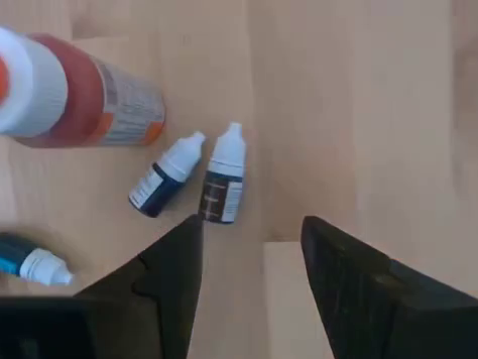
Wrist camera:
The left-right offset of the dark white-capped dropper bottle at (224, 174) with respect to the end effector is 1.1cm to the left.
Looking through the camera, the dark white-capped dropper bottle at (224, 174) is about 15.8cm away.
